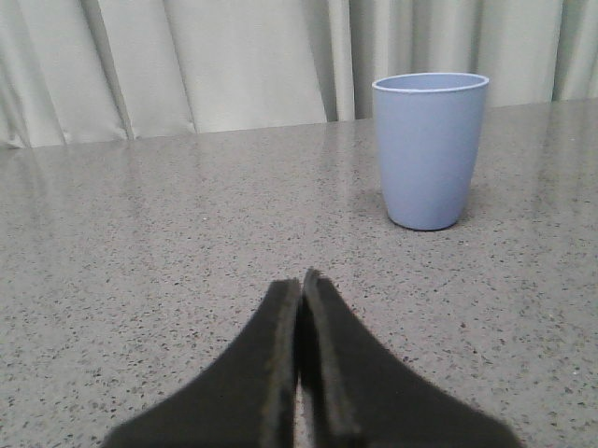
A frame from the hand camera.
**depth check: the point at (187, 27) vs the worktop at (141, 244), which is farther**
The point at (187, 27).

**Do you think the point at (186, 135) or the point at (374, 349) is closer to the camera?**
The point at (374, 349).

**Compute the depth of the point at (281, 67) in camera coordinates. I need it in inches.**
25.2 inches.

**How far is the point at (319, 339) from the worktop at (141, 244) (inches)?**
11.5 inches.

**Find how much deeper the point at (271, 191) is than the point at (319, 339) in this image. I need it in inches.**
13.6 inches.

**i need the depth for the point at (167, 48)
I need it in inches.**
24.2 inches.

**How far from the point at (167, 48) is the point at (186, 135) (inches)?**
4.7 inches.

